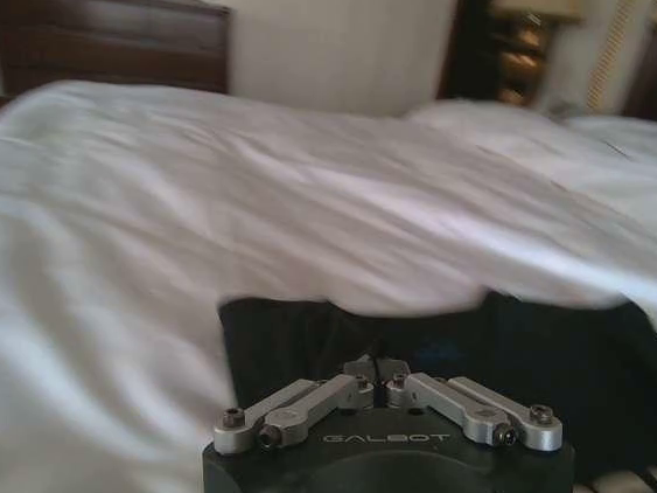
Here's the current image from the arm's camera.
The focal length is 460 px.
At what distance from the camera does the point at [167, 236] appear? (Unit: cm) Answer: Roughly 49.1 cm
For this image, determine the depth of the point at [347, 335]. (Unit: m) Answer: Roughly 0.365 m
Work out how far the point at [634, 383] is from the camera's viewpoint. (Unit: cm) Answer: Roughly 36.5 cm
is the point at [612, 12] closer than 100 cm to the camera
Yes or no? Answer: No
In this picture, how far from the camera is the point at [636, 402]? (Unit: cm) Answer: Roughly 34.5 cm
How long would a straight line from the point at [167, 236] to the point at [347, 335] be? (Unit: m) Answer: Roughly 0.237 m
